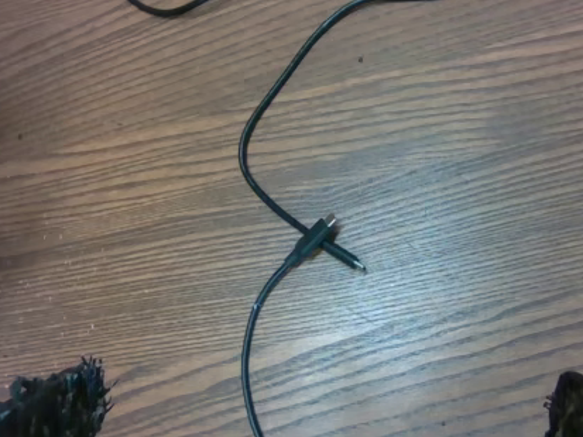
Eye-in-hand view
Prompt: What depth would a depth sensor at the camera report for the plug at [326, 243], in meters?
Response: About 0.280 m.

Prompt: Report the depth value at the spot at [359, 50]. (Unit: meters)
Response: About 0.314 m.

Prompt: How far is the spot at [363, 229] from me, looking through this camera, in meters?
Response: About 0.281 m.

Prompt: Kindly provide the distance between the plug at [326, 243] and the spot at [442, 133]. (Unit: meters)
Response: About 0.101 m.

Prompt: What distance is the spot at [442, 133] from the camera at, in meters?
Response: About 0.284 m.

